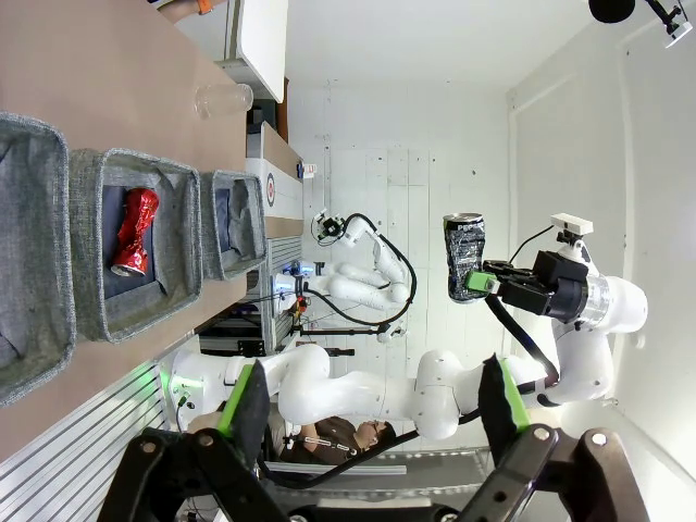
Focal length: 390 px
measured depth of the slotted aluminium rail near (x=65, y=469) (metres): 0.48
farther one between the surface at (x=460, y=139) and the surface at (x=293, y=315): surface at (x=460, y=139)
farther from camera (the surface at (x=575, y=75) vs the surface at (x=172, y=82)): surface at (x=575, y=75)
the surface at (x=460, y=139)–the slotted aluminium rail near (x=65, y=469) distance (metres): 3.78
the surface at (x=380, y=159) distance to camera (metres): 3.60
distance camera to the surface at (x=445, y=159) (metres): 3.58
